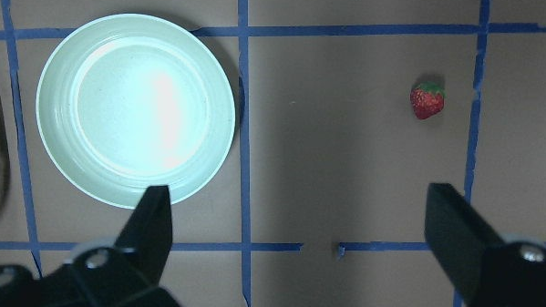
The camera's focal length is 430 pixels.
Measured at the fingertips, my distance to the plate at (137, 111) is 314mm.
For alignment with the strawberry at (427, 97), the direction of travel is right.
The image puts the strawberry at (427, 97) at a depth of 406mm.
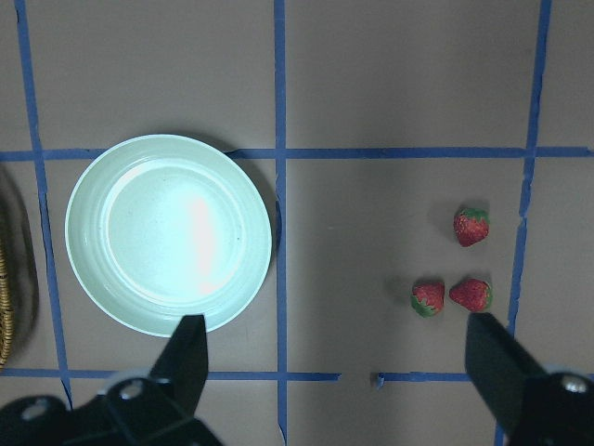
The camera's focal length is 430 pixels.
Measured at the fingertips, my distance to the plate at (170, 239) is 308mm.
For alignment with the strawberry at (471, 222), the direction of travel is right.
The image puts the strawberry at (471, 222) at a depth of 398mm.
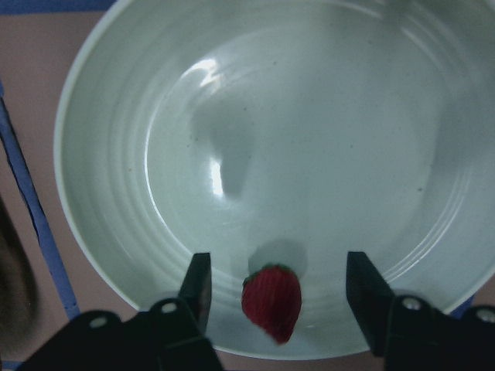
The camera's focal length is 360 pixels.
Measured at the fingertips, my distance to the strawberry at (272, 290) is 27mm.
The image puts the plate at (295, 133) at a depth of 157mm.
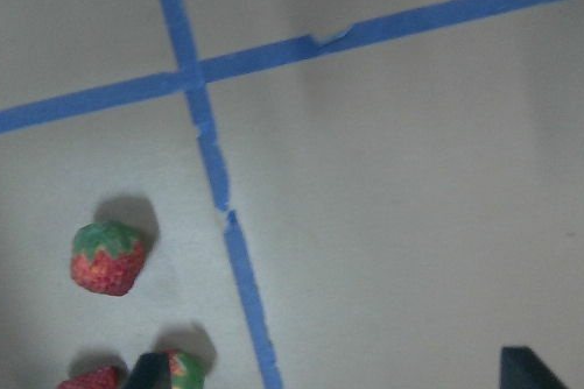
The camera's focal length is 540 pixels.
Measured at the fingertips, my distance to the strawberry at (108, 248) is 116mm.
